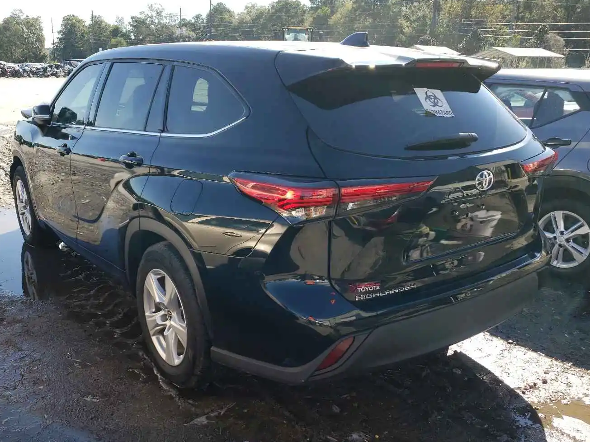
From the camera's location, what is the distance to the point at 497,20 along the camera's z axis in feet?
257

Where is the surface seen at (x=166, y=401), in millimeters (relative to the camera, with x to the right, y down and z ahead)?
(-721, 1012, 3092)

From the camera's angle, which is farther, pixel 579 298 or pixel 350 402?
pixel 579 298

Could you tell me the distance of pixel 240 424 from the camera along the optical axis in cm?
290

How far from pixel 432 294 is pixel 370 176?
65 cm

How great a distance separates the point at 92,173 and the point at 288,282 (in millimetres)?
2038

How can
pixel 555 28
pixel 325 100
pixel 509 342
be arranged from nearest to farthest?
pixel 325 100 < pixel 509 342 < pixel 555 28

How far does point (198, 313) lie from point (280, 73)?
125 cm

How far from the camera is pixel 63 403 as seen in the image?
306 centimetres

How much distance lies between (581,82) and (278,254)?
374 centimetres

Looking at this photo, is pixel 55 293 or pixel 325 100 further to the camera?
pixel 55 293

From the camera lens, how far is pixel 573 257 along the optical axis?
494 centimetres

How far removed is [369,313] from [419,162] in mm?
706

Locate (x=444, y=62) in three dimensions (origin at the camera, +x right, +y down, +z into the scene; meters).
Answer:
(0.75, -0.80, 2.86)

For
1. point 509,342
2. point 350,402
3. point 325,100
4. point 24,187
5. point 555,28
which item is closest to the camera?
point 325,100

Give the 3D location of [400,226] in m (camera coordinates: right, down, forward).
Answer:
(0.46, 0.02, 2.46)

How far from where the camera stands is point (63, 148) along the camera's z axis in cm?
426

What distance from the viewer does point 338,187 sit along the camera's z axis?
2341 millimetres

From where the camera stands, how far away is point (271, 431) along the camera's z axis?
2848 mm

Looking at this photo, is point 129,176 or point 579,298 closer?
point 129,176

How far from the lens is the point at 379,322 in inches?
95.6

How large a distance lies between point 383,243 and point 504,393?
146cm

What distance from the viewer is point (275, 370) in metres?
2.53
